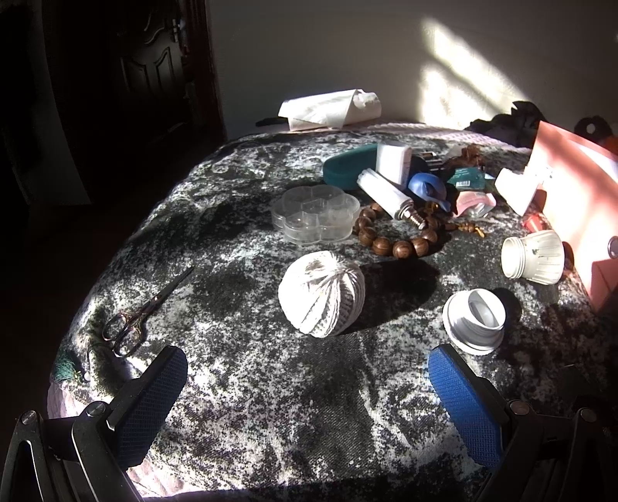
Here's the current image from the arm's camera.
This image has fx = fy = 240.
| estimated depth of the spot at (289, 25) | 0.551 meters |
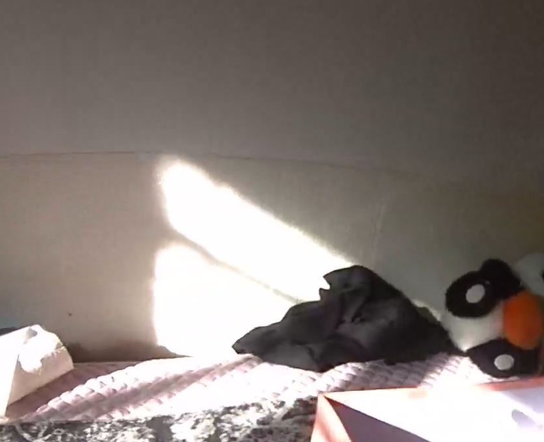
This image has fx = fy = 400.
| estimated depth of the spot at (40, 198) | 0.716 meters |
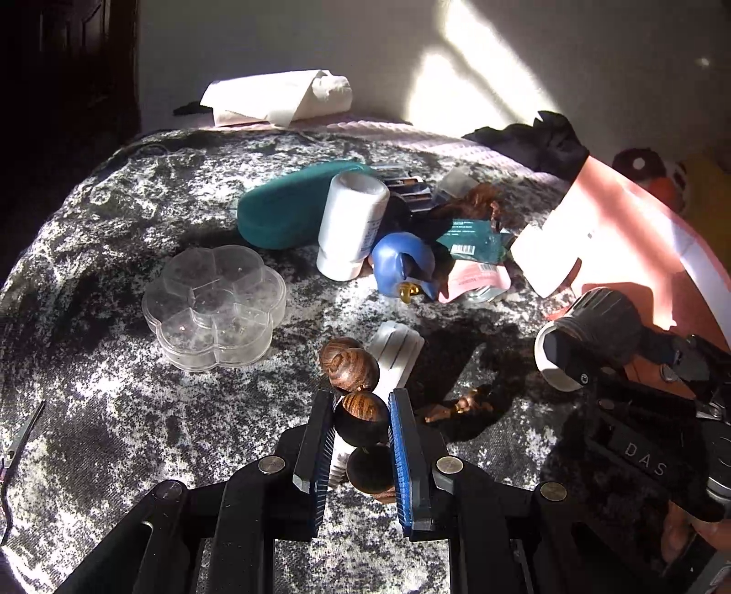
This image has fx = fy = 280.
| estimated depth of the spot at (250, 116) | 0.394 meters |
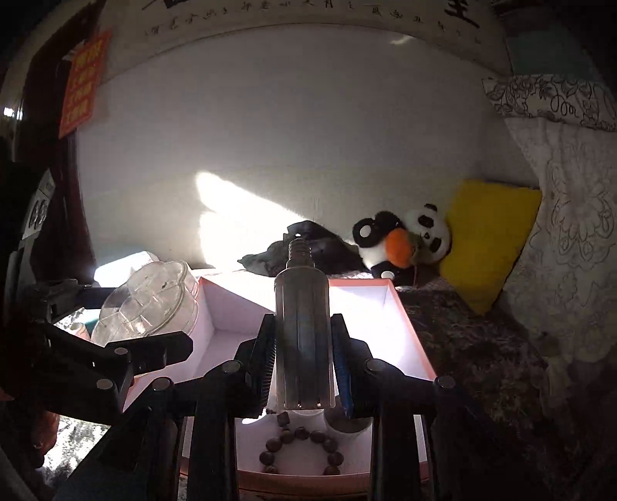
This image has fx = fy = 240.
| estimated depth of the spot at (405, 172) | 0.718 meters |
